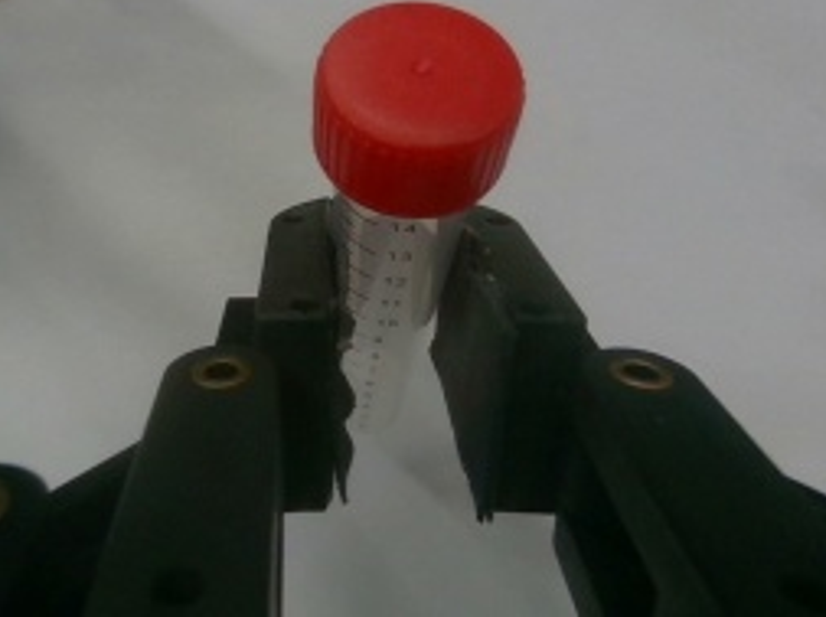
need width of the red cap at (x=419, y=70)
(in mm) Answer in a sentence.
Edge to edge, the red cap at (x=419, y=70) spans 19 mm.

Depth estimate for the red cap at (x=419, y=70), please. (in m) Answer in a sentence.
From where the picture was taken, the red cap at (x=419, y=70) is about 0.068 m away.

